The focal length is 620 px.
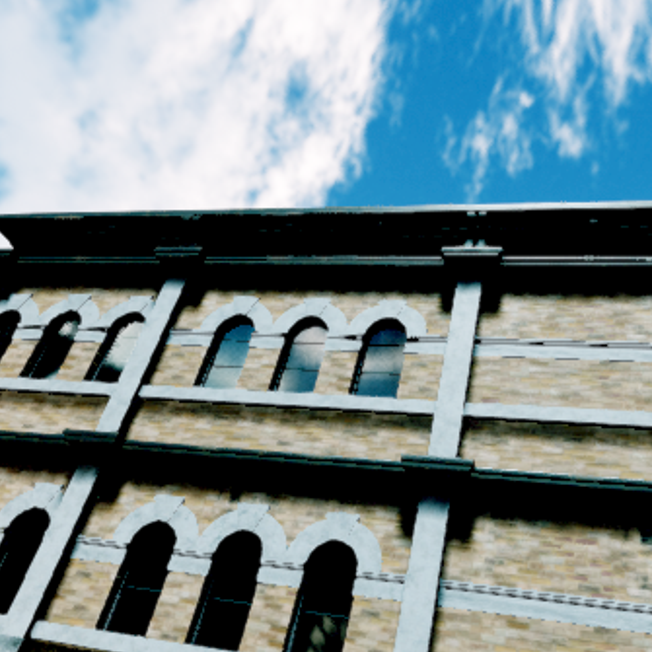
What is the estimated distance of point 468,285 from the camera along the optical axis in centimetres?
734

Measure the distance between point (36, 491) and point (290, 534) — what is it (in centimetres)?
313

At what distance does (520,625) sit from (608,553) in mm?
1030

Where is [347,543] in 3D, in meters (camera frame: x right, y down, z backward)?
(0.21, 2.12, -5.83)

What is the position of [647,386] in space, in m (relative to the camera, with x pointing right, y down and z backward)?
(3.30, 0.61, -6.02)

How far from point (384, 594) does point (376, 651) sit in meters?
0.50

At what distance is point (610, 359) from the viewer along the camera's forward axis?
633 cm

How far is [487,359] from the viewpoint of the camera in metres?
6.78

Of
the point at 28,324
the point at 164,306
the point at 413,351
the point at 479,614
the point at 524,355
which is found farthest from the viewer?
the point at 28,324

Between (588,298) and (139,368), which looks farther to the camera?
(139,368)

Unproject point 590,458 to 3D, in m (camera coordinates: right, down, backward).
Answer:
(2.59, 1.28, -5.70)

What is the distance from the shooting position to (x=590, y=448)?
576cm

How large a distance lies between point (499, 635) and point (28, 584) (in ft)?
15.4

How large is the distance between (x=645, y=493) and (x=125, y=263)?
727 cm

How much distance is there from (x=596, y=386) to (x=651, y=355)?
2.25 feet

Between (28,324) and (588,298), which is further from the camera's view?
(28,324)

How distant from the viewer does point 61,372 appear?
8460mm

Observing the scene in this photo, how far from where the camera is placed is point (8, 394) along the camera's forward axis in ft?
27.8

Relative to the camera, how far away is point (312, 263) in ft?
27.0

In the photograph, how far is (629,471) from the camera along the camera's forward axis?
5496 mm

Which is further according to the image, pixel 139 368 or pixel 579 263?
pixel 139 368

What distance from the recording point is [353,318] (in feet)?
25.3

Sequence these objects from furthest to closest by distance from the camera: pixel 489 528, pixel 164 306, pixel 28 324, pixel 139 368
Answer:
pixel 28 324
pixel 164 306
pixel 139 368
pixel 489 528
